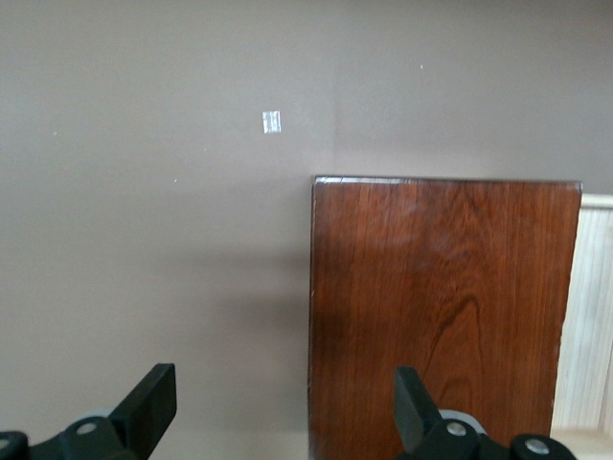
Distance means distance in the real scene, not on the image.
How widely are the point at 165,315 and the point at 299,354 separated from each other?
218 mm

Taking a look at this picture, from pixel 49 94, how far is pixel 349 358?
54.2cm

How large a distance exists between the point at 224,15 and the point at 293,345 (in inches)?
19.43

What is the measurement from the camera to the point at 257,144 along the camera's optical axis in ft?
1.769

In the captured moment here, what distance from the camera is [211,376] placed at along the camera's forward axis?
0.593 m

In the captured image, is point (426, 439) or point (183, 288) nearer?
point (426, 439)

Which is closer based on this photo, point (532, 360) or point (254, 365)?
point (532, 360)

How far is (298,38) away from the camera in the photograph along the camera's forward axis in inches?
20.38

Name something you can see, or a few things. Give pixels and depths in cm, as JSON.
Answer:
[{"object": "mahogany box", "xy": [440, 307], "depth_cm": 36.4}, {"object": "drawer", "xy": [586, 316], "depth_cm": 46.9}]

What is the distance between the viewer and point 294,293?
574 millimetres

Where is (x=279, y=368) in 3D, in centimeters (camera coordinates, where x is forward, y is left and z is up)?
(59.3, 4.8, -21.5)

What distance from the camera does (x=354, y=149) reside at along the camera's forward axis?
54.3cm

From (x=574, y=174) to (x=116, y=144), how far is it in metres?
0.682

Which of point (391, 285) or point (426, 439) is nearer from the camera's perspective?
point (426, 439)

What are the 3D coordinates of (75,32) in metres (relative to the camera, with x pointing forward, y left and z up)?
(0.510, 0.325, 0.280)

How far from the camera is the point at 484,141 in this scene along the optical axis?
1.792ft

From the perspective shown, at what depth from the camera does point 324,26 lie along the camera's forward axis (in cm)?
51.6

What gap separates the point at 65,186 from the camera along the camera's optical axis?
0.542 meters
